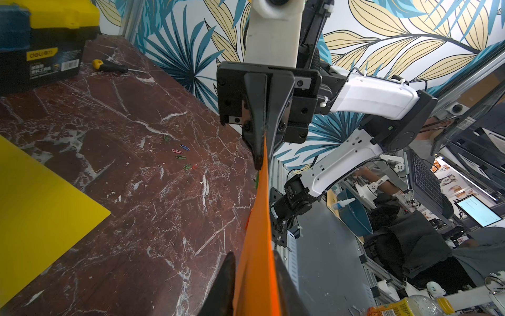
### Which way is the yellow sheet at pixel [50, 214] from the gripper, left or right?
left

### How far ahead of the fingertips, along the gripper's axis, is the yellow sheet at pixel [50, 214] in cm?
about 12.7 centimeters

